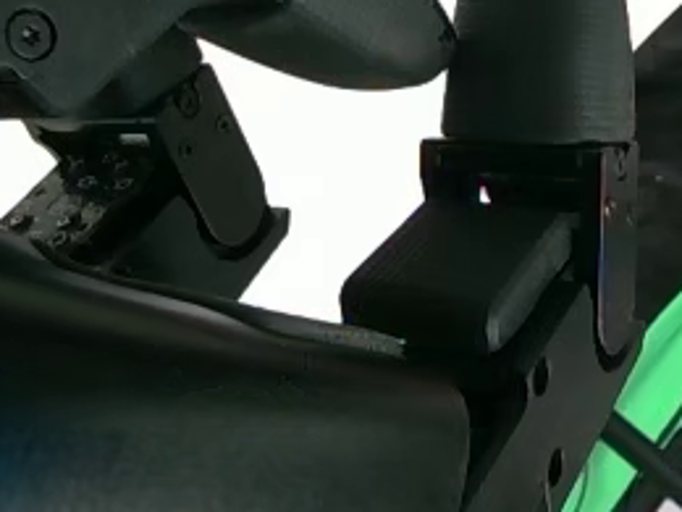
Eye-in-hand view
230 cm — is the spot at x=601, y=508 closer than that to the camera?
yes
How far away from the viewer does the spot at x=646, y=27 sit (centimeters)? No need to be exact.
56
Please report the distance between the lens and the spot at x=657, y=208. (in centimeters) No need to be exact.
76
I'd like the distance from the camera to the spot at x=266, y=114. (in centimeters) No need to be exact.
34
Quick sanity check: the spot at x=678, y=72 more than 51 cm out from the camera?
yes
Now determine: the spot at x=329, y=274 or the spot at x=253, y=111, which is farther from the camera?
spot at x=329, y=274
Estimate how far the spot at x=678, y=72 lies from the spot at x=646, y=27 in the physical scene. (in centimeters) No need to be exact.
26
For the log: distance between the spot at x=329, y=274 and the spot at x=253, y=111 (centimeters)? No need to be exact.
14
